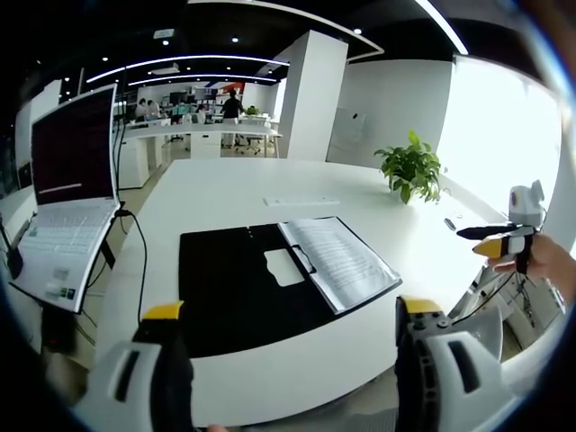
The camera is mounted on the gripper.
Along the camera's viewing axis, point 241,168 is 926 millimeters out.
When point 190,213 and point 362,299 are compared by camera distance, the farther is point 190,213.
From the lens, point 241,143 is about 4535 millimeters away.
